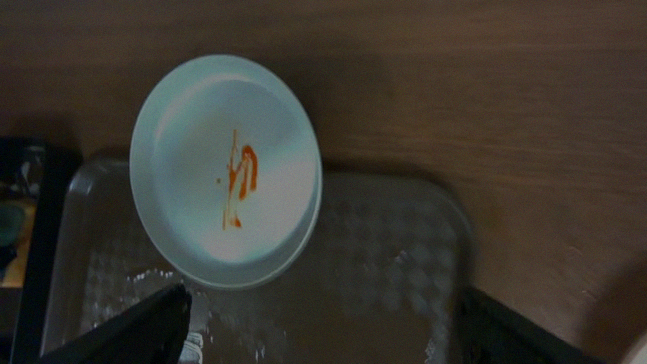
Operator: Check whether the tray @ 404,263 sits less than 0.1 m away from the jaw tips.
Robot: no
